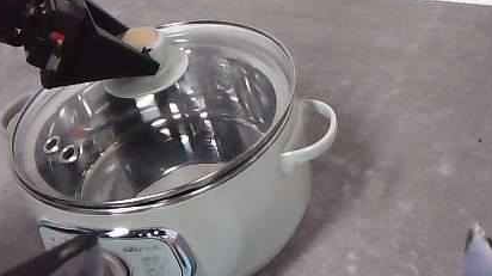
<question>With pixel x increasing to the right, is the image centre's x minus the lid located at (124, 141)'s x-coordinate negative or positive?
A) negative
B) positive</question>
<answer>B</answer>
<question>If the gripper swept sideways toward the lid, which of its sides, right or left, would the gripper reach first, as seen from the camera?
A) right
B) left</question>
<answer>A</answer>
